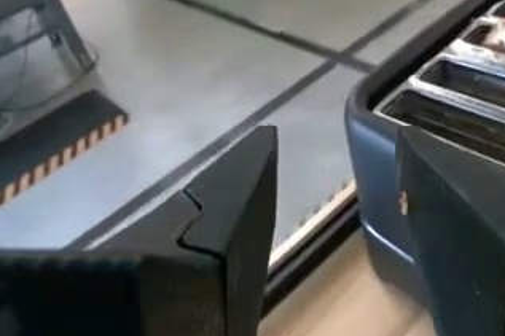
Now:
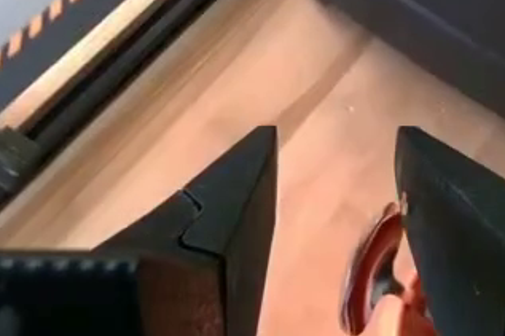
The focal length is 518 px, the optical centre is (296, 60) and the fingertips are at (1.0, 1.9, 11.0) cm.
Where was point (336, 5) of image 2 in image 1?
[392, 283]
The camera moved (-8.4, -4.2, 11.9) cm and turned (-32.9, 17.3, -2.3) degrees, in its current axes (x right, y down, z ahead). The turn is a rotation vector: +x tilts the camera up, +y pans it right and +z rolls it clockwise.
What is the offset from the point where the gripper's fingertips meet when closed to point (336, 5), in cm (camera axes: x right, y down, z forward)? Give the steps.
Match in image 1: (392, 283)
Lens distortion: small
Corrected for the turn = (392, 283) rotated by (32.9, -17.3, 2.3) degrees = (226, -30)
Parallax in x = 226 − 336 = -110 px
Pixels from centre = 226 − 296 = -70 px
Depth = (focal length × move right − pixels from centre × move ahead) ÷ parallax = (518 × (-8.4) − (-70) × 11.9) ÷ (-110) = (-4351.2 − (-833)) ÷ (-110) = -3518.2 ÷ (-110) = 32.0 cm
Right of the camera = (x − centre x) × depth ÷ focal length = (336 − 296) × 32.0 ÷ 518 = 2.5 cm
Down from the camera = (y − centre y) × depth ÷ focal length = (5 − 60) × 32.0 ÷ 518 = -3.4 cm
Offset = (right, down, depth) − fingertips = (2.5, -3.4, 32.0) − (1.0, 1.9, 11.0) = (1.5, -5.3, 21.0) cm
Would closing now pinch that exact spot? no
